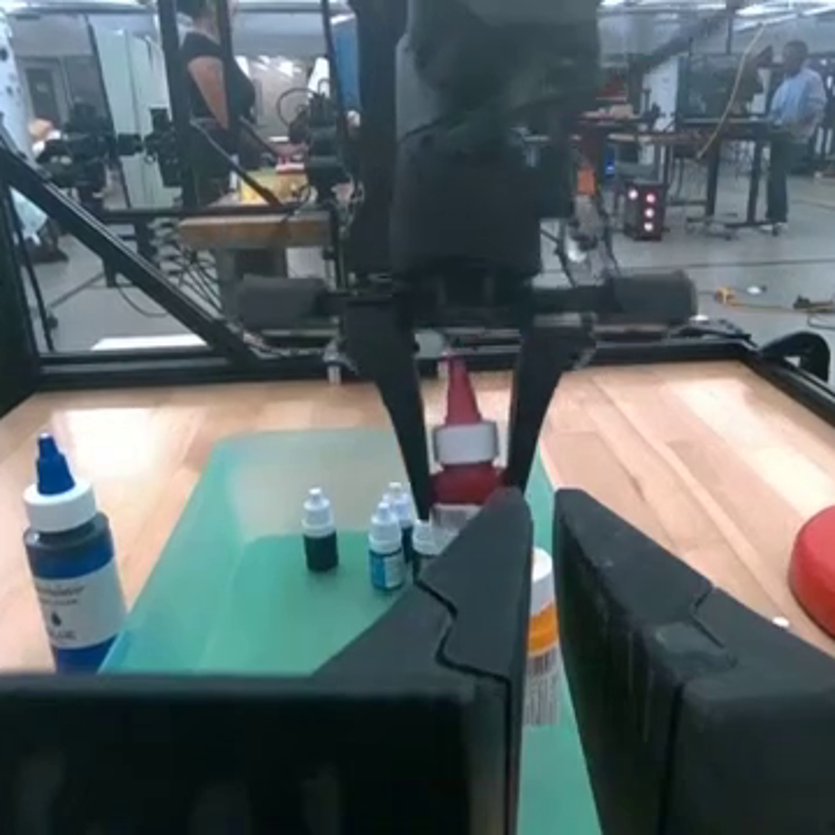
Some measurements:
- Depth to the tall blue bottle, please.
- 28.0 centimeters
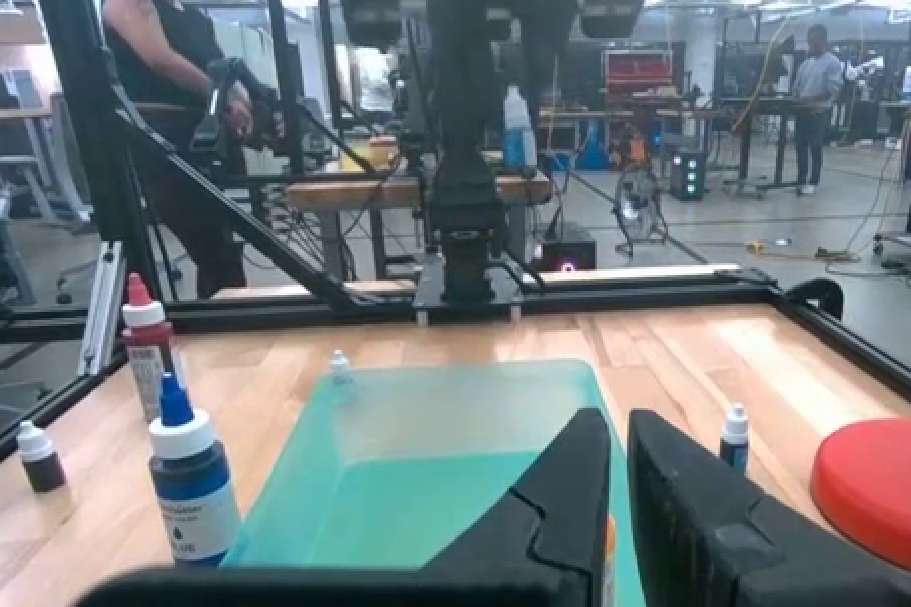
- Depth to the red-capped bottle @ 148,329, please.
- 36.9 centimeters
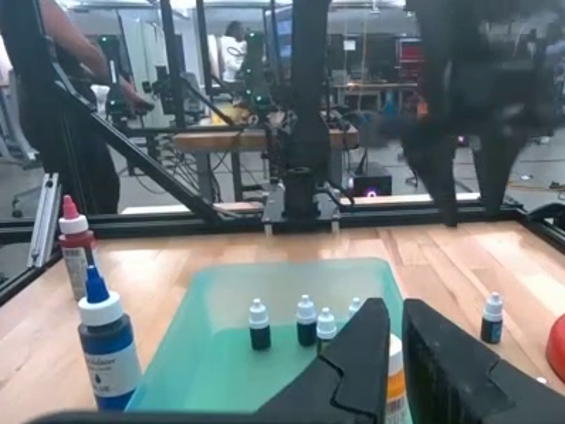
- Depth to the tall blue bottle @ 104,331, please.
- 28.0 centimeters
